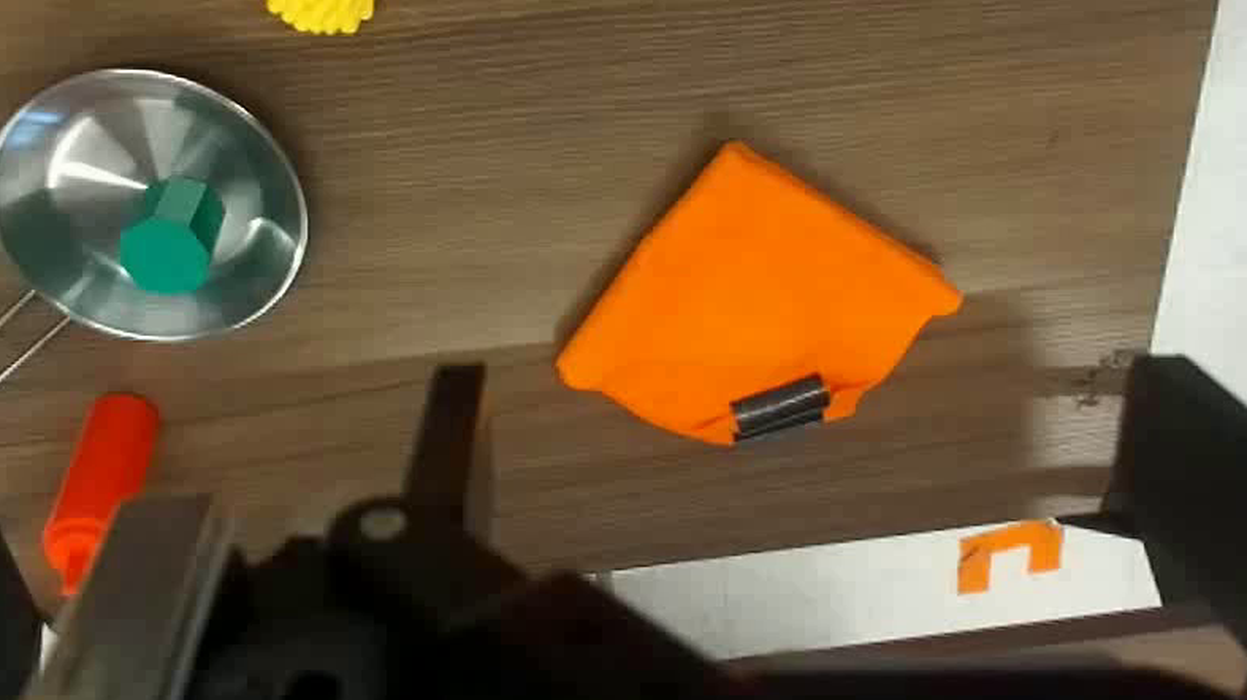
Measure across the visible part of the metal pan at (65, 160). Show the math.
True span ~ 13.0 cm
Edge pixels: (74, 77), (141, 339)
Apparent span = sqrt((141 - 74)**2 + (339 - 77)**2) = 270 px
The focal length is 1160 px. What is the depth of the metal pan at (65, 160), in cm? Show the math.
Depth = focal length * true span / apparent span = 1160 * 13.0 / 270 = 55.9 cm
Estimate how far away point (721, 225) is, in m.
0.562
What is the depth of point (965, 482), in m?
0.670
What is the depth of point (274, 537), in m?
0.652
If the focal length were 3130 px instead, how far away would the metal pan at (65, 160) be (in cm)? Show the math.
Depth = focal length * true span / apparent span = 3130 * 13.0 / 270 = 150.7 cm
